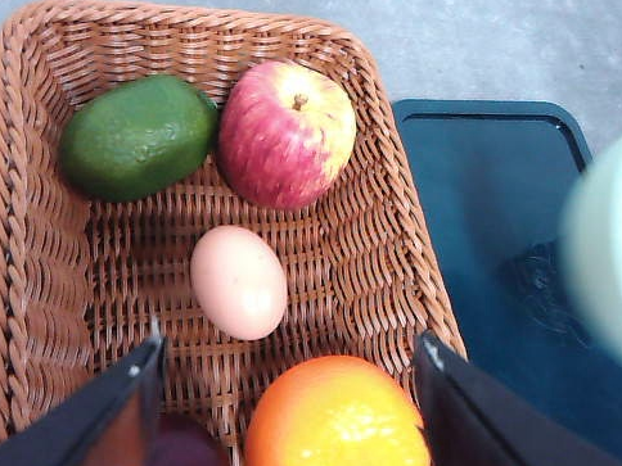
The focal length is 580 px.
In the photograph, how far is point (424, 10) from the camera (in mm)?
464

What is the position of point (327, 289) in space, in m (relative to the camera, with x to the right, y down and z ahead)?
(0.009, 0.032, 0.327)

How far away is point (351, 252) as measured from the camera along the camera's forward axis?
322 millimetres

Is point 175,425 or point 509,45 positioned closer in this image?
point 175,425

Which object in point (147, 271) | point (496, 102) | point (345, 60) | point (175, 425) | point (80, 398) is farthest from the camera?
point (496, 102)

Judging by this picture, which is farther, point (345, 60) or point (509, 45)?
point (509, 45)

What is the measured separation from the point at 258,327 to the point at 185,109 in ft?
0.367

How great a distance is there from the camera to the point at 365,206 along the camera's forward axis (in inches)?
12.55

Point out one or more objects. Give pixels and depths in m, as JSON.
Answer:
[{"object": "apple", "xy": [287, 132], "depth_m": 0.276}, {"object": "green fruit", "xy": [138, 136], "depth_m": 0.268}]

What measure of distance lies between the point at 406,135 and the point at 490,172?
6.5 cm

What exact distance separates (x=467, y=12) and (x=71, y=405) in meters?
0.469

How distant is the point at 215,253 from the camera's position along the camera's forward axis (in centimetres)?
27.4

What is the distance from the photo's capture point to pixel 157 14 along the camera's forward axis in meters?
0.299

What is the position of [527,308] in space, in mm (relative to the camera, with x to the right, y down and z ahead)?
(136, 47, 373)

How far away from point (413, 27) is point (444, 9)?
1.60 inches

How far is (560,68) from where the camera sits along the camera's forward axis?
0.486 m

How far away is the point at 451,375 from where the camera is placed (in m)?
0.107

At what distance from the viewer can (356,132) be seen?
33.0cm
